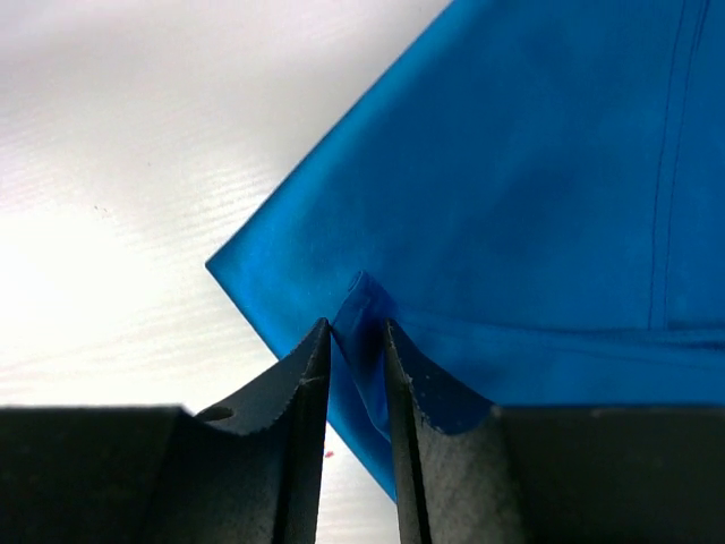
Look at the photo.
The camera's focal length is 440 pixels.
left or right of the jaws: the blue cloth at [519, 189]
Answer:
For the blue cloth at [519, 189], it's right.
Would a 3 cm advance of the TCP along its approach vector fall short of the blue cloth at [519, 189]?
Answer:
Yes
